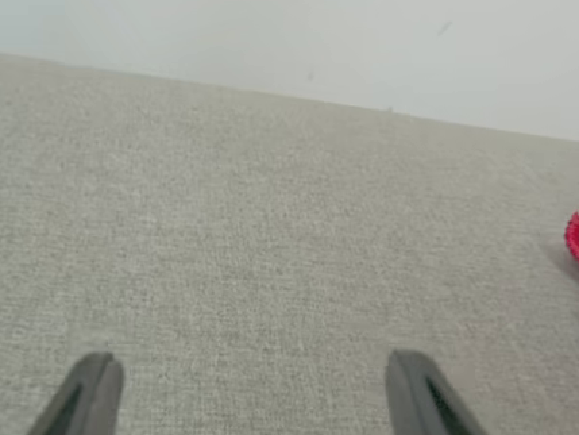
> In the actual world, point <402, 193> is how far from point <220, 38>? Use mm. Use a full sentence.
The segment joining point <402, 193> and point <220, 38> has a length of 385mm.
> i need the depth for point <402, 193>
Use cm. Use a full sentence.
The range from the camera to point <402, 193> is 30.0cm.
